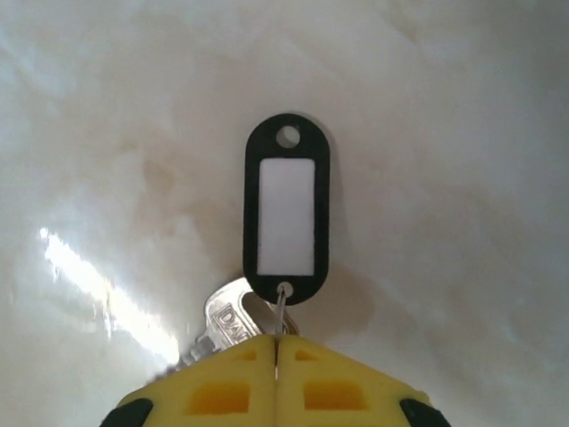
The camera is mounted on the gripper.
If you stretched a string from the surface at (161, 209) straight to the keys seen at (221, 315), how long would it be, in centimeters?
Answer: 3.4 cm.
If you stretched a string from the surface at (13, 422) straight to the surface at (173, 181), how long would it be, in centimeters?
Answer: 8.7 cm.
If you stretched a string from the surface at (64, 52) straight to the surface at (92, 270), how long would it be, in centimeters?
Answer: 5.9 cm.
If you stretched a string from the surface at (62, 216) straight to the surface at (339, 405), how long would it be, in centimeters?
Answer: 8.6 cm.
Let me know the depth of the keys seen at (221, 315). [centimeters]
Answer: 11.0 cm.
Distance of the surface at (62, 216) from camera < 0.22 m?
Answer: Yep.
